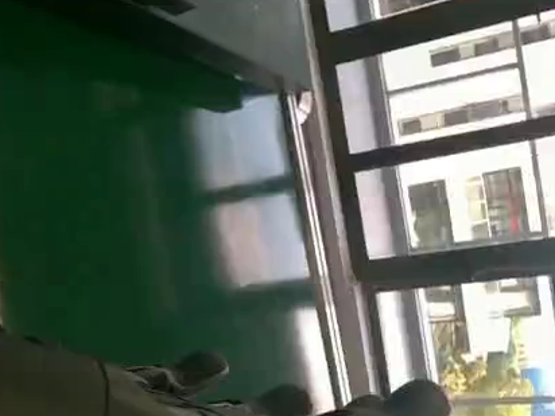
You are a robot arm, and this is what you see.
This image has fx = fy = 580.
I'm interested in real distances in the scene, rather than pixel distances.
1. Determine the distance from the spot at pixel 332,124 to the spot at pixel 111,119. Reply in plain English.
The spot at pixel 332,124 and the spot at pixel 111,119 are 247.7 cm apart.
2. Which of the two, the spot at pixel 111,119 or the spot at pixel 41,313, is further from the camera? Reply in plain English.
In this photo, of the spot at pixel 111,119 and the spot at pixel 41,313, the more distant one is the spot at pixel 111,119.
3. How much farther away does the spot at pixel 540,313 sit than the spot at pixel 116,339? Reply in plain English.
Relative to the camera, the spot at pixel 540,313 is deeper than the spot at pixel 116,339 by 222.5 cm.
